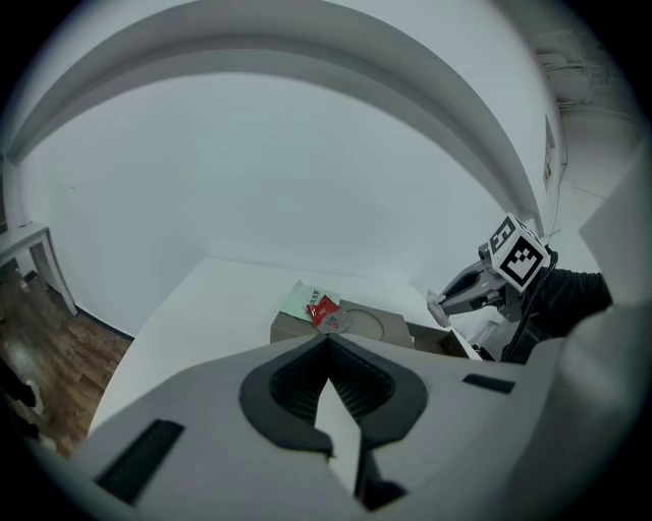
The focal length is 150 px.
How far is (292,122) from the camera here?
1.045 feet

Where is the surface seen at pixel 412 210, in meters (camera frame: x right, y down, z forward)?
(0.306, -0.180, 0.495)

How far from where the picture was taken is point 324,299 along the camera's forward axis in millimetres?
270

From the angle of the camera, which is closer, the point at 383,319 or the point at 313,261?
the point at 383,319

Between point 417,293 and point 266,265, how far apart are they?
23.09 inches

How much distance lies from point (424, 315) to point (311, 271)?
40.8cm

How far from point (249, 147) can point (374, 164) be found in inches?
14.03

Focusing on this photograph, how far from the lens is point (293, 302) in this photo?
25.7 cm

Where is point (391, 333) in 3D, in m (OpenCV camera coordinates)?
(0.118, 0.133, 0.252)

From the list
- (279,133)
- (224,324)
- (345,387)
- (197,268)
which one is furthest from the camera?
(197,268)

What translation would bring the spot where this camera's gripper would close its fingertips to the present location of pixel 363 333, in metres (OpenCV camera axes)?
(0.053, 0.069, 0.130)

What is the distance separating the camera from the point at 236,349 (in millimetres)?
216

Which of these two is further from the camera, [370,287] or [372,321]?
[370,287]

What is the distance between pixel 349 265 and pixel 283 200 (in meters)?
0.31

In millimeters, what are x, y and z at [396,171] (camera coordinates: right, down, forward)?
(224, -284, 426)

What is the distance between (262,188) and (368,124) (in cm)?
35.6

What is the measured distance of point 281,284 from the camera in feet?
1.36

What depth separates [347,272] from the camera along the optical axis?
555 mm

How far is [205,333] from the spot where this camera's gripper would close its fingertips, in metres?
0.26

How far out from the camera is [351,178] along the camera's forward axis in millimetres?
415

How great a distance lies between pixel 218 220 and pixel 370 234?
48.1 cm

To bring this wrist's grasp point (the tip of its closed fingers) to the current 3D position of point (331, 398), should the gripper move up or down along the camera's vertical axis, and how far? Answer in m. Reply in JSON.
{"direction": "down", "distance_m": 0.156}

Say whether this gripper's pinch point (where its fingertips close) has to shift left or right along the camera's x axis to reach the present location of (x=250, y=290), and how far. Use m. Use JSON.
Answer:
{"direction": "left", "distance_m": 0.199}

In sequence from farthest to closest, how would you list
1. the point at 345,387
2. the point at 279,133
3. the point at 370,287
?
the point at 370,287 → the point at 279,133 → the point at 345,387

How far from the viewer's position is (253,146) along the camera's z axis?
0.33 meters

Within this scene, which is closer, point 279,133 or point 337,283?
point 279,133

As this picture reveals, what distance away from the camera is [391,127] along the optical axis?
0.36 metres
